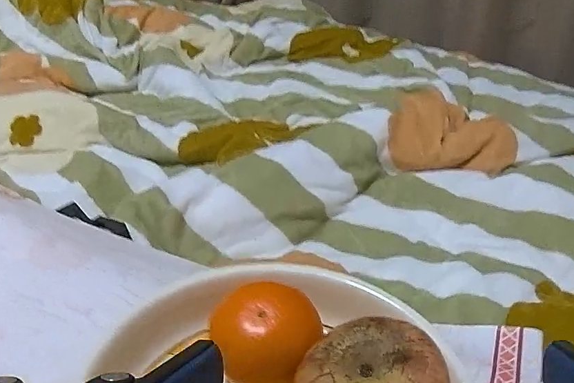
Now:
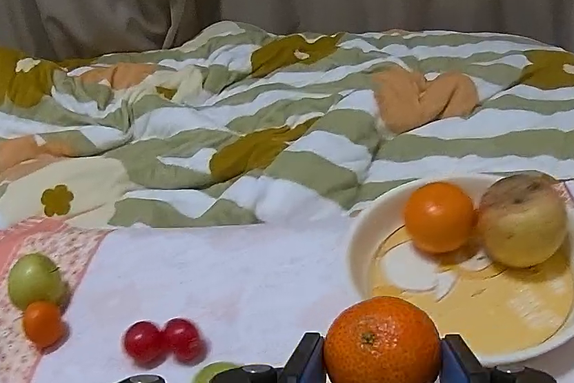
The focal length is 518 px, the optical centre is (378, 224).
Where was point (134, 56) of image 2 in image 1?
[188, 3]
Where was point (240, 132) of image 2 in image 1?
[234, 116]
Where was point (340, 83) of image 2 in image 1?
[370, 93]
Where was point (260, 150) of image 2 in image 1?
[234, 143]
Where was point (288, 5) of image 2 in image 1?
out of view
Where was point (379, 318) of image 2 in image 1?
moved
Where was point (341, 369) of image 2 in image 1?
moved
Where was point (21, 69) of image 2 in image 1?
out of view
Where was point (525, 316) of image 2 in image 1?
out of view
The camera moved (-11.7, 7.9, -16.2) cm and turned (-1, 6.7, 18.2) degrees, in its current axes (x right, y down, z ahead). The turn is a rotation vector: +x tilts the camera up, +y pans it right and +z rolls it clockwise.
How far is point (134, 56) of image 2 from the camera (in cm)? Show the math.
Same point in image 1: (188, 3)
Lens distortion: too large to triangulate
Depth by eye ≈ 133.6 cm
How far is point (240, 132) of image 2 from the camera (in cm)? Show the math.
Same point in image 1: (234, 116)
Lens distortion: too large to triangulate
Depth by eye ≈ 95.8 cm
